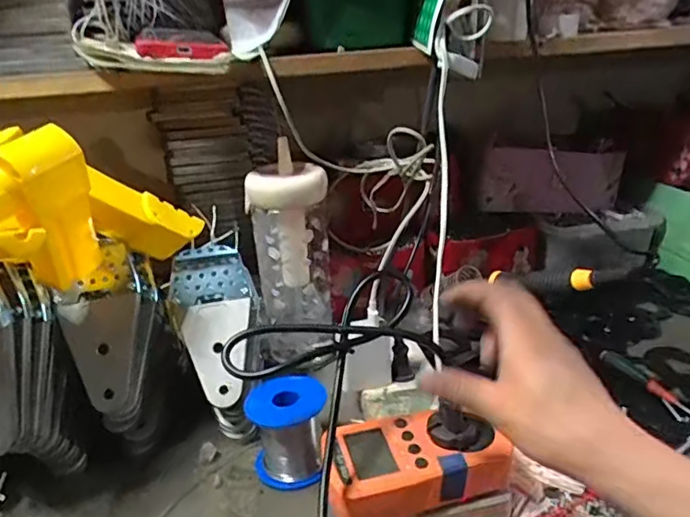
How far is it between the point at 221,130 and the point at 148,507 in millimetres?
523

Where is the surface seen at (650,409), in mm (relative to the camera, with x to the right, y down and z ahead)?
(284, 140, 504)

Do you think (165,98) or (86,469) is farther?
(165,98)

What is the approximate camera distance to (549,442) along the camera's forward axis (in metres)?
0.278

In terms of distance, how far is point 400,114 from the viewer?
3.432 ft

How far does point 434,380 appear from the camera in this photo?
13.03 inches

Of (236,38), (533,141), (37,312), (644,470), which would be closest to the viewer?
(644,470)

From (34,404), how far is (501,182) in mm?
640

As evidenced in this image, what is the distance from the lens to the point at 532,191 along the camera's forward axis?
0.806 meters

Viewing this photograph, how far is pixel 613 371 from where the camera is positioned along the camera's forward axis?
54.2 centimetres

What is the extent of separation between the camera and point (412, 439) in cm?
39.0

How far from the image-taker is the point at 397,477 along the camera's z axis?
35.7cm

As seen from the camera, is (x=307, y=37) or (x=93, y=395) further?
(x=307, y=37)

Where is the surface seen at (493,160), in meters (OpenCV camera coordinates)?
(0.233, -0.154, 0.855)

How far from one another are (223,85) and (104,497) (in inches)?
21.86

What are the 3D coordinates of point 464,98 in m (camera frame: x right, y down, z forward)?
(0.175, -0.234, 0.797)

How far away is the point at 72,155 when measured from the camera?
0.406 m

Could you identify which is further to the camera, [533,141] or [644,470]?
[533,141]

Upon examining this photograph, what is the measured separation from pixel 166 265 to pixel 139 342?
0.251ft

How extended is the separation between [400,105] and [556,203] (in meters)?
0.361

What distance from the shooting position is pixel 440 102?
0.564 meters

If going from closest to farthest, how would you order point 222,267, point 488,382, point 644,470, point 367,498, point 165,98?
point 644,470 < point 488,382 < point 367,498 < point 222,267 < point 165,98

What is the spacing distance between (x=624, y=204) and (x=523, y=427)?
27.21 inches
